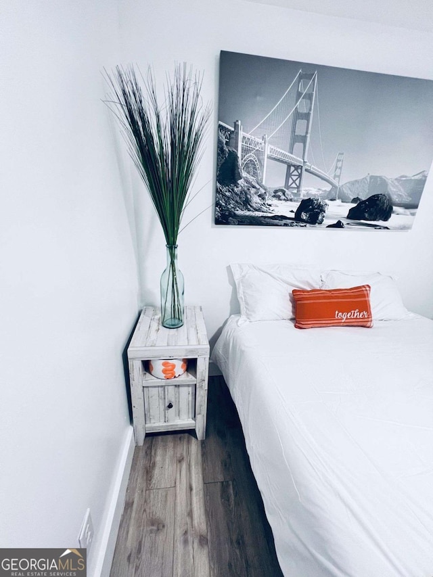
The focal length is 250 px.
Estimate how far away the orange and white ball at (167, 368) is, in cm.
132.6
